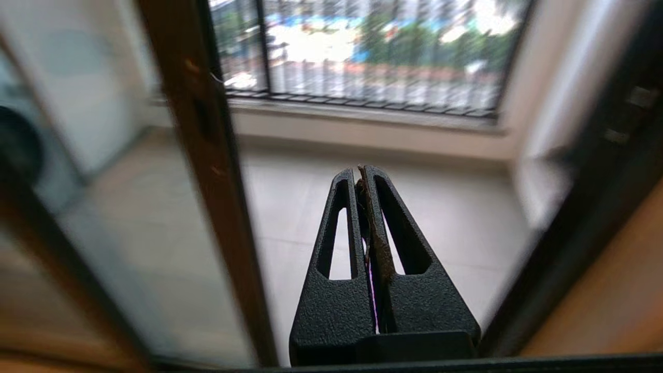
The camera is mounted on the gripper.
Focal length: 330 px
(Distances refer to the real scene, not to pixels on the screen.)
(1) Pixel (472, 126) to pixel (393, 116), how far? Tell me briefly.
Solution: It comes to 0.47m.
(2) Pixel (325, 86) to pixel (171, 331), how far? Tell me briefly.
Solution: It comes to 1.61m.
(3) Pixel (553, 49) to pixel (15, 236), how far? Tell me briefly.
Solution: It comes to 2.14m.
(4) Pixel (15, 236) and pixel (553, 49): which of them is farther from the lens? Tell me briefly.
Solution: Farther: pixel (553, 49)
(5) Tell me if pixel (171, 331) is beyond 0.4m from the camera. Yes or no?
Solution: yes
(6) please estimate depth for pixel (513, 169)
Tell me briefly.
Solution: About 2.06m from the camera.
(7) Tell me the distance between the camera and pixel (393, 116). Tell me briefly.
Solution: Roughly 2.06m.
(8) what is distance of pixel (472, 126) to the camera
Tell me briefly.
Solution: About 1.97m from the camera.
